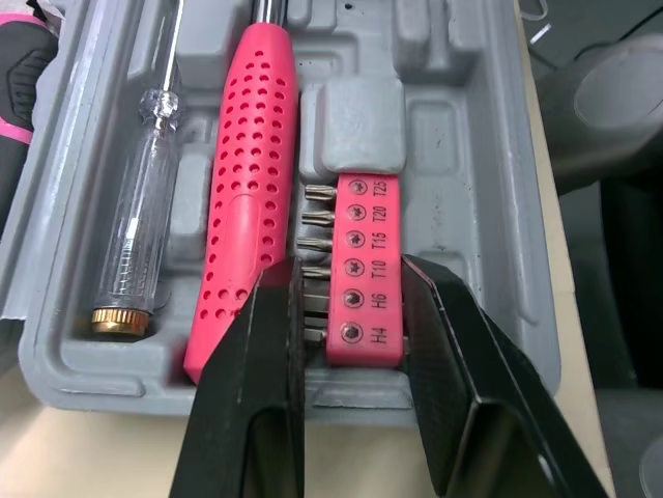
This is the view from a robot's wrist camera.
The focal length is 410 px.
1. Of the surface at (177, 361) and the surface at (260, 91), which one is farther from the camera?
That's the surface at (260, 91).
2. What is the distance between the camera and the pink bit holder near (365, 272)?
Around 9.5 cm.
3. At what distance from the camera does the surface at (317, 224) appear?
Roughly 10.6 cm.
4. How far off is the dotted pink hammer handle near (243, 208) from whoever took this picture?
Roughly 9.8 cm from the viewpoint.
